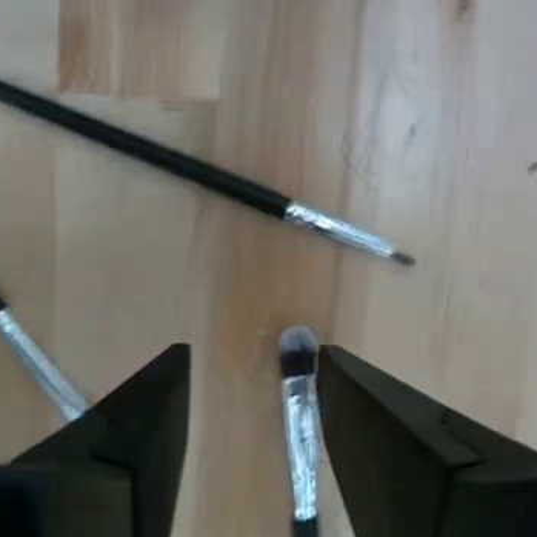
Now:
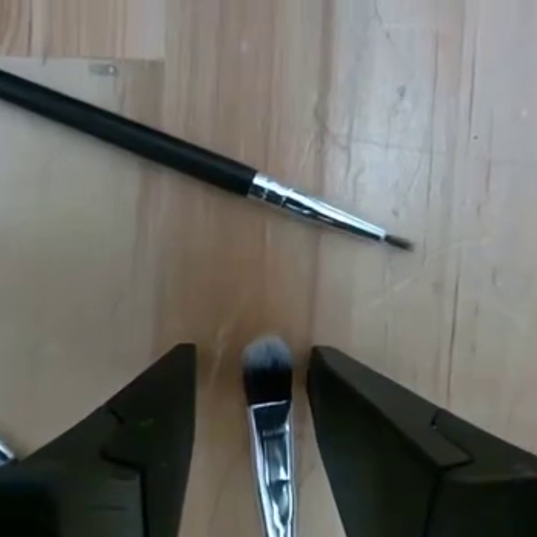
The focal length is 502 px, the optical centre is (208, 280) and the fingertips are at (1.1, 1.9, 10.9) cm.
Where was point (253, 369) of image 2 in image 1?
[287, 351]
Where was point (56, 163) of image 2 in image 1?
[128, 187]
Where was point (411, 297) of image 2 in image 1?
[413, 301]
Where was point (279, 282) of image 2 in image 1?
[308, 285]
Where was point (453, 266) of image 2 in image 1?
[447, 279]
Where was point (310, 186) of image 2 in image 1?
[335, 210]
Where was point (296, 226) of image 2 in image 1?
[323, 242]
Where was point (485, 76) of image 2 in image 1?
[482, 120]
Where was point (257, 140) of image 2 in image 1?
[293, 171]
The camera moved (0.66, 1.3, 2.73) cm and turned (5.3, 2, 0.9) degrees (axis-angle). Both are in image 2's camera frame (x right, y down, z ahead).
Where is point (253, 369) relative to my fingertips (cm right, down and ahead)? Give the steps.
Same point in image 1: (287, 351)
Lens distortion: small
Without the rotation = (287, 351) rotated by (-5.3, -2, -0.9) degrees = (272, 398)
Parallax in y = 398 - 369 = 29 px
Pixels from centre = 398 - 280 = 118 px
Depth = (focal length * move down - pixels from centre * move ahead) / parallax = (502 * 1.3 - 118 * 2.73) / 29 = (652.6 - 322.14) / 29 = 330.46 / 29 = 11.4 cm
Right of the camera = (x - centre x) * depth / focal length = (253 - 208) * 11.4 / 502 = 1.0 cm
Down from the camera = (y - centre y) * depth / focal length = (369 - 280) * 11.4 / 502 = 2.0 cm
From the fingertips = (right, down, depth) - fingertips = (1.0, 2.0, 11.4) - (1.1, 1.9, 10.9) = (-0.1, 0.1, 0.5) cm
Would the fingertips close on that exact spot? yes
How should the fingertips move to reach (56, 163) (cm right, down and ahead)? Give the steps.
Same point in image 1: (128, 187)
Lens distortion: small
Without the rotation = (128, 187) rotated by (-5.3, -2, -0.9) degrees = (110, 235)
Parallax in y = 235 - 163 = 72 px
Pixels from centre = 235 - 280 = -45 px
Depth = (focal length * move down - pixels from centre * move ahead) / parallax = (502 * 1.3 - (-45) * 2.73) / 72 = (652.6 - (-122.85)) / 72 = 775.45 / 72 = 10.8 cm
Right of the camera = (x - centre x) * depth / focal length = (56 - 208) * 10.8 / 502 = -3.3 cm
Down from the camera = (y - centre y) * depth / focal length = (163 - 280) * 10.8 / 502 = -2.5 cm
From the fingertips = (right, down, depth) - fingertips = (-3.3, -2.5, 10.8) - (1.1, 1.9, 10.9) = (-4.4, -4.4, -0.1) cm
Would the fingertips close on that exact spot? no
